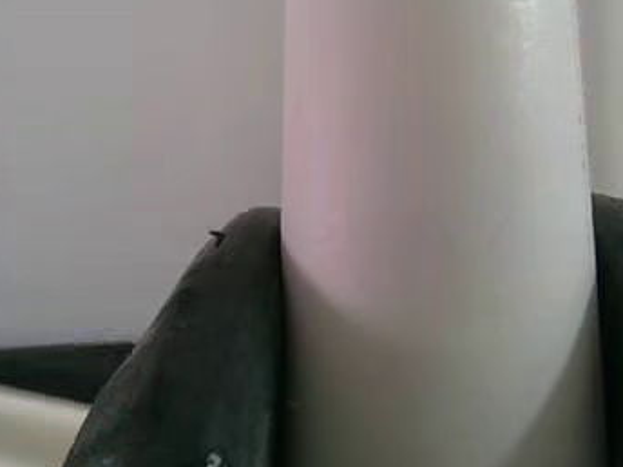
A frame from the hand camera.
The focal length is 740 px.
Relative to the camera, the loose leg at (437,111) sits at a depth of 6.7 cm.
